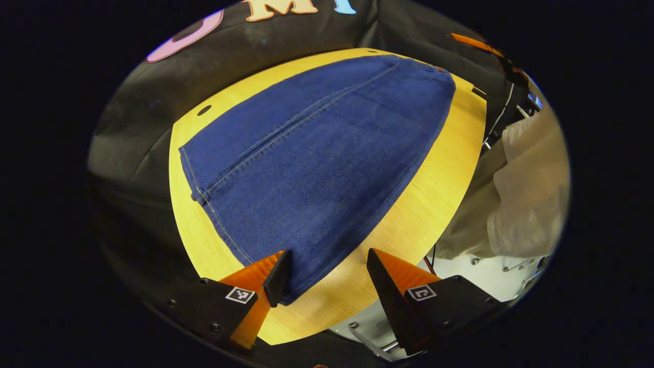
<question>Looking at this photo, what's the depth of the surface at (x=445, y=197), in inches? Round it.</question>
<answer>Approx. 5 inches.</answer>
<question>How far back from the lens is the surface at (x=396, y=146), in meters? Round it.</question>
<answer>Approx. 0.17 meters.</answer>
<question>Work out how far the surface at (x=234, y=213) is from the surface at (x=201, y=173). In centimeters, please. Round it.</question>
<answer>Approx. 9 centimeters.</answer>
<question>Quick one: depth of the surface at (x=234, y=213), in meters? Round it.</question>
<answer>Approx. 0.14 meters.</answer>
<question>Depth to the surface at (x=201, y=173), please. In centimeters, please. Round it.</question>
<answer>Approx. 17 centimeters.</answer>
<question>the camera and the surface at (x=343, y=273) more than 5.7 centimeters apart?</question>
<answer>Yes.</answer>
